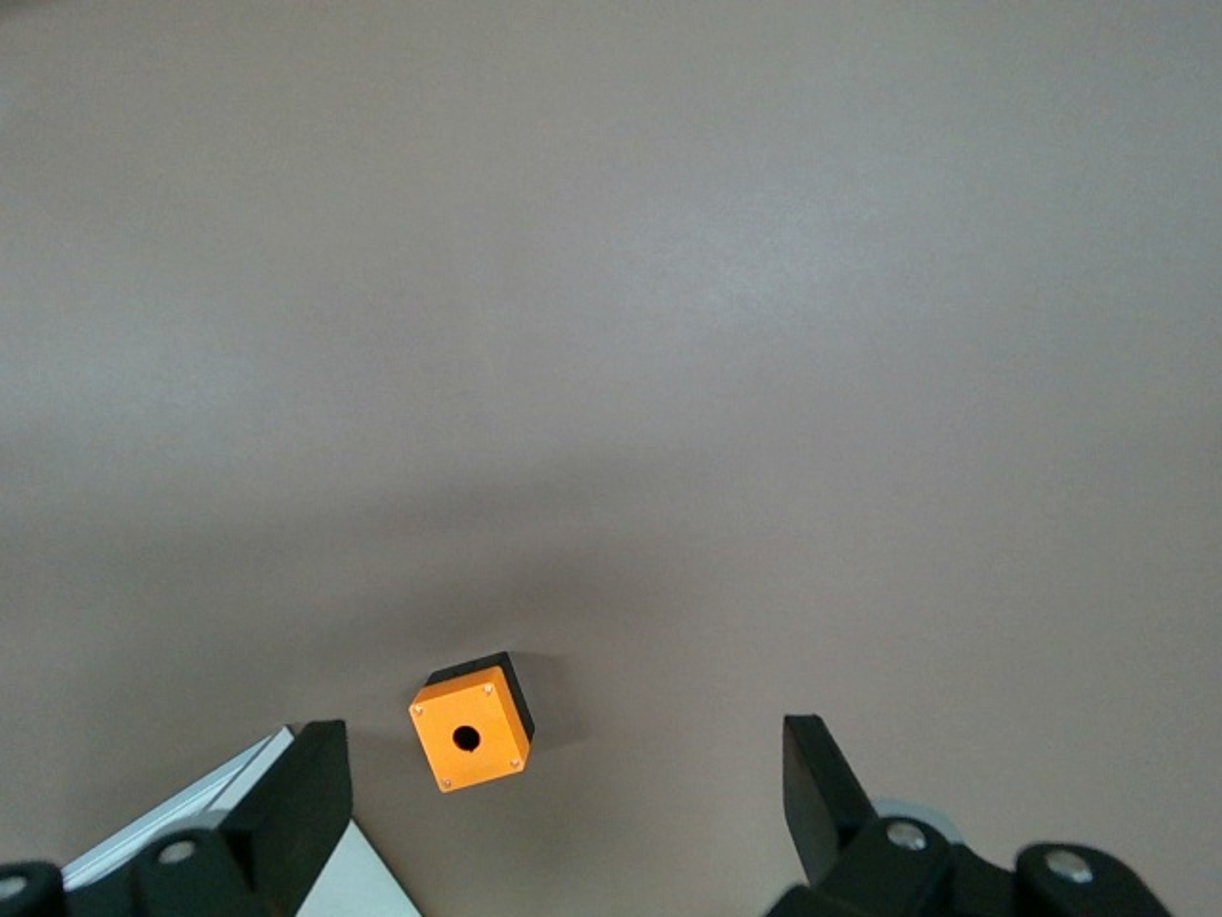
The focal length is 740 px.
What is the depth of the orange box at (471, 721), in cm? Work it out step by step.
Physical size: about 9.4 cm
Opposite edges: (454, 668), (491, 778)
Apparent size = sqrt((491 - 454)^2 + (778 - 668)^2) = 116 px
Distance = focal length * physical size / apparent size = 740 * 9.4 / 116 = 60.0 cm
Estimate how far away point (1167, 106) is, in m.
0.546
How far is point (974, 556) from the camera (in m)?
0.604
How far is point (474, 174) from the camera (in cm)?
57.8
